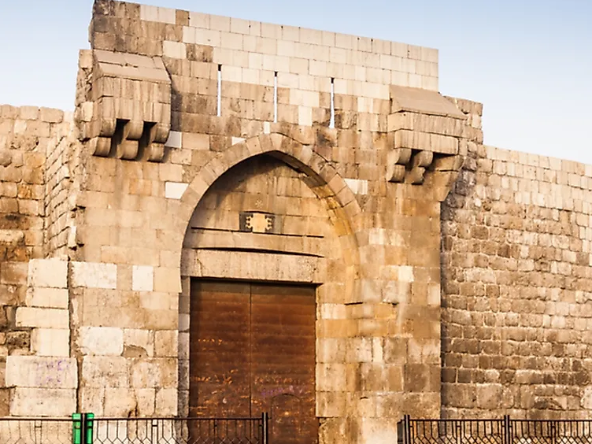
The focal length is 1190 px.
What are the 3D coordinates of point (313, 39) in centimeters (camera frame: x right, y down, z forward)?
(28, -286, 1863)

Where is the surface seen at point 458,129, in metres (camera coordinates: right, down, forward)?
(2.60, -1.48, 18.98)

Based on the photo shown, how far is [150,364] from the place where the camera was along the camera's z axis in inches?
659

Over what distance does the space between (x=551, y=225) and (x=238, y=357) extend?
695cm

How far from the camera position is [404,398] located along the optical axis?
18260mm

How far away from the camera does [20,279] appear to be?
18660 mm

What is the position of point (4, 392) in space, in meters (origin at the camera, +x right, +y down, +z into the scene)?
(-4.32, 2.53, 17.61)

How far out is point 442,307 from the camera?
782 inches

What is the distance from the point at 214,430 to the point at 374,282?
336 cm

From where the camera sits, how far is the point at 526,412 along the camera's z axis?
2065 centimetres

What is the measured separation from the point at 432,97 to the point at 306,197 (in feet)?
8.84

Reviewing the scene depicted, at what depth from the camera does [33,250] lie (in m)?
18.9

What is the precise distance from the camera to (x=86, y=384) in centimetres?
1634

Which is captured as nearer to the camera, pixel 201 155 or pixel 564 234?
pixel 201 155

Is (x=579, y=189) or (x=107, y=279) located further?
(x=579, y=189)

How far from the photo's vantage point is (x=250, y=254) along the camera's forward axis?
18175 mm

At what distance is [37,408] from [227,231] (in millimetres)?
3979

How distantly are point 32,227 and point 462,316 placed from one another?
7298 millimetres

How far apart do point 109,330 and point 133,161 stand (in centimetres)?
243

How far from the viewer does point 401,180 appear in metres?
18.9
